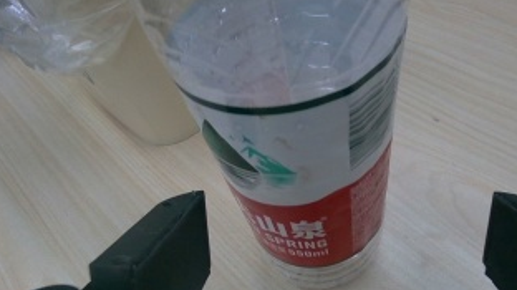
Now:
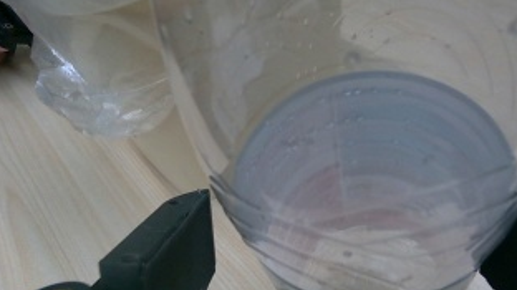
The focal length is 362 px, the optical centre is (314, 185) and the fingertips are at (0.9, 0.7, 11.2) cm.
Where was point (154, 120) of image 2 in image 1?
[105, 52]
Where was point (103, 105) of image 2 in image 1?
[52, 36]
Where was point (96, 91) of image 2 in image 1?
[44, 22]
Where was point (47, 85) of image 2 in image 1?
out of view
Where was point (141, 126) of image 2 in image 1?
[92, 58]
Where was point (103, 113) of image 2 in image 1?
[53, 45]
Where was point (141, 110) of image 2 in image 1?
[91, 41]
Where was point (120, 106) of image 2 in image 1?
[69, 37]
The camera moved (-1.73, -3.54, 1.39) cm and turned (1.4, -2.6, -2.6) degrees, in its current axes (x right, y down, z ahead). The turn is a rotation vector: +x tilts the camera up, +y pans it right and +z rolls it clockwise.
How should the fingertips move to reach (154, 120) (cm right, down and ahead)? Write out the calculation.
In image 1: (105, 52)
Lens distortion: small
Without the rotation = (105, 52) rotated by (-1.4, 2.6, 2.6) degrees = (134, 56)
Parallax in y = 56 - 120 = -64 px
Pixels from centre = 56 - 185 = -129 px
Depth = (focal length * move down - pixels from centre * move ahead) / parallax = (362 * (-3.54) - (-129) * 1.39) / (-64) = (-1281.48 - (-179.31)) / (-64) = -1102.17 / (-64) = 17.2 cm
Right of the camera = (x - centre x) * depth / focal length = (154 - 314) * 17.2 / 362 = -7.6 cm
Down from the camera = (y - centre y) * depth / focal length = (120 - 185) * 17.2 / 362 = -3.1 cm
Offset = (right, down, depth) - fingertips = (-7.6, -3.1, 17.2) - (0.9, 0.7, 11.2) = (-8.5, -3.8, 6.0) cm
Between the fingers? no
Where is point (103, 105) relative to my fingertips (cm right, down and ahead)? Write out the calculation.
In image 1: (52, 36)
Lens distortion: small
Without the rotation = (52, 36) rotated by (-1.4, 2.6, 2.6) degrees = (85, 40)
Parallax in y = 40 - 105 = -65 px
Pixels from centre = 40 - 185 = -145 px
Depth = (focal length * move down - pixels from centre * move ahead) / parallax = (362 * (-3.54) - (-145) * 1.39) / (-65) = (-1281.48 - (-201.55)) / (-65) = -1079.93 / (-65) = 16.6 cm
Right of the camera = (x - centre x) * depth / focal length = (103 - 314) * 16.6 / 362 = -9.7 cm
Down from the camera = (y - centre y) * depth / focal length = (105 - 185) * 16.6 / 362 = -3.7 cm
Offset = (right, down, depth) - fingertips = (-9.7, -3.7, 16.6) - (0.9, 0.7, 11.2) = (-10.6, -4.4, 5.4) cm
Between the fingers? no
